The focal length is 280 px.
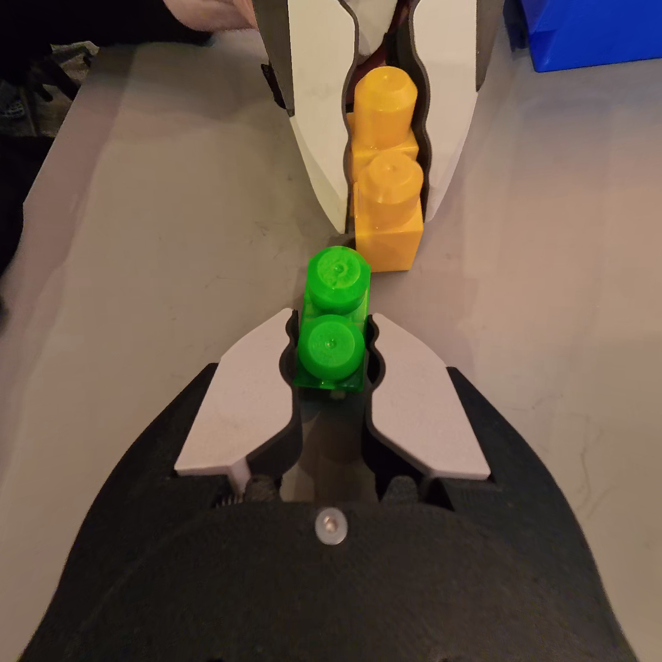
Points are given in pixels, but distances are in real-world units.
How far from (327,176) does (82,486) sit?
0.205m

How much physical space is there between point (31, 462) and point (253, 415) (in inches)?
6.89

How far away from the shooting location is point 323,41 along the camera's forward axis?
0.368 ft

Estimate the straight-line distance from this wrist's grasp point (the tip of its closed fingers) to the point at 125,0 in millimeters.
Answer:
307

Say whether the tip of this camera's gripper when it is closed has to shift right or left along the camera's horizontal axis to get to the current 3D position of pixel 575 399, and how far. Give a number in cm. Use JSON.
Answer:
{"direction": "right", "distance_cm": 11.8}

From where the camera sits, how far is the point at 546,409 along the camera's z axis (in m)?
0.135

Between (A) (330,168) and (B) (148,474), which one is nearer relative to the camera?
(B) (148,474)

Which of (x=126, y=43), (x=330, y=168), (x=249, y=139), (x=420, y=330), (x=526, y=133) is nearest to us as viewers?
(x=330, y=168)

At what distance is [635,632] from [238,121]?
352 millimetres

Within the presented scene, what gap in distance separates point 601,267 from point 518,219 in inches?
1.96

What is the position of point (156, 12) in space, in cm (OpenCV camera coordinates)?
(-14.0, -25.5, 22.3)

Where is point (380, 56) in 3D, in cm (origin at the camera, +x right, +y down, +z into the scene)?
(2.7, -14.7, 14.9)

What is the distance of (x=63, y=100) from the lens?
4.621 ft

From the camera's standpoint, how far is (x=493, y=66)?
0.199 m

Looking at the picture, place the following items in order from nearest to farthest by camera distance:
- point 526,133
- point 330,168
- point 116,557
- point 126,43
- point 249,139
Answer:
point 116,557 → point 330,168 → point 526,133 → point 249,139 → point 126,43

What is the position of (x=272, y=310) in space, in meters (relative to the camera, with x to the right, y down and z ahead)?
(-0.035, -0.012, 0.166)

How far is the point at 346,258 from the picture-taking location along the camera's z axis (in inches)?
4.59

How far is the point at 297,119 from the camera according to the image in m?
0.123

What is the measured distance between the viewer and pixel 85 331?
0.176m

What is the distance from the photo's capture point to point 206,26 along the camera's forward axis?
0.204 metres

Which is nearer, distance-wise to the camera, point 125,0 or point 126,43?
point 125,0

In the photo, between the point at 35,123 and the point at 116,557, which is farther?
the point at 35,123

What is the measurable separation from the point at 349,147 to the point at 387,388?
11.1 cm

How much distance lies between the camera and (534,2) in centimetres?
16.4

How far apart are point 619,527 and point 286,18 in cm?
25.0

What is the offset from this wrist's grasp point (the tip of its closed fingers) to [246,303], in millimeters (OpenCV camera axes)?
(-52, -9, 24)

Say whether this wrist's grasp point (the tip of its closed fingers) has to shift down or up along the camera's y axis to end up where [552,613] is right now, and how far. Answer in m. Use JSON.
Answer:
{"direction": "down", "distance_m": 0.049}
